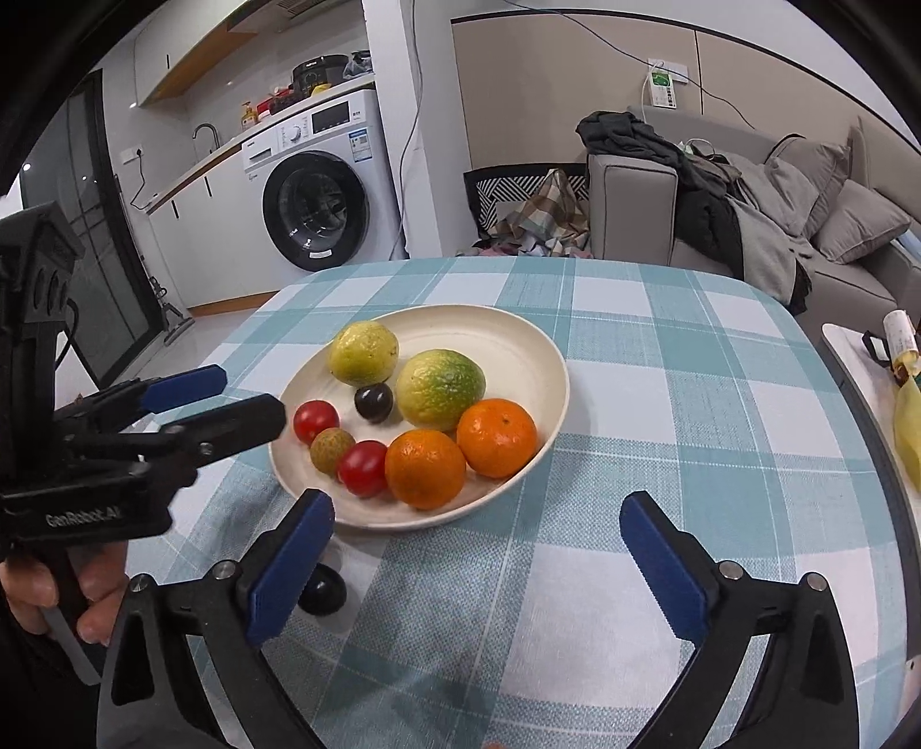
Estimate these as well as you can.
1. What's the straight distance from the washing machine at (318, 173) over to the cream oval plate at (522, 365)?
1166 mm
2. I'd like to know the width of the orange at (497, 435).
39 mm
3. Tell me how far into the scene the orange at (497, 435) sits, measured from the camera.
168 mm
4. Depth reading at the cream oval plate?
245 mm
